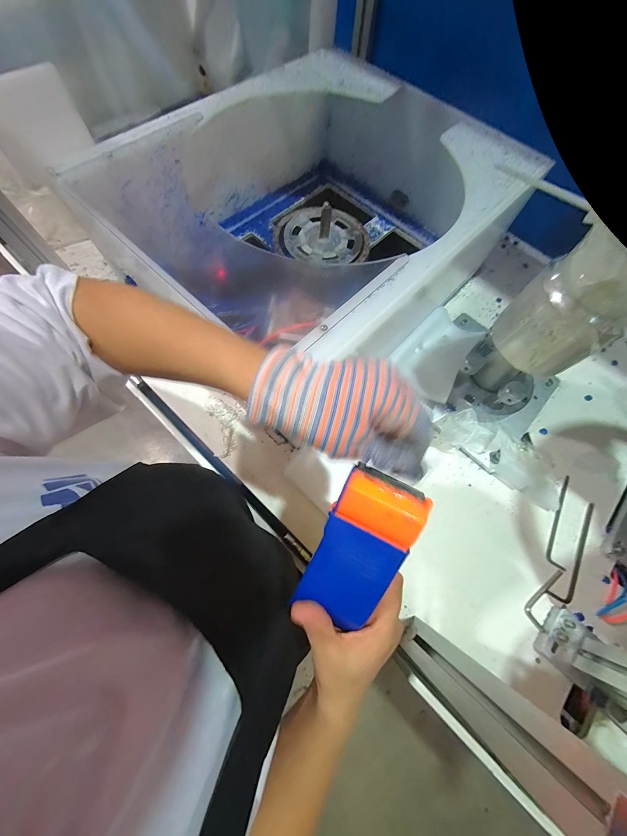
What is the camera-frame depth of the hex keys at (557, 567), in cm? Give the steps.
Edges: (569, 477), (526, 616)
Physical span across the line of sight ≈ 21.5 cm
Span in the image = sqrt((569 - 526)^2 + (616 - 477)^2) = 145 px
Focal length ≈ 290 px
Depth = focal length * physical span / span in the image = 290 * 21.5 / 145 = 43.0 cm
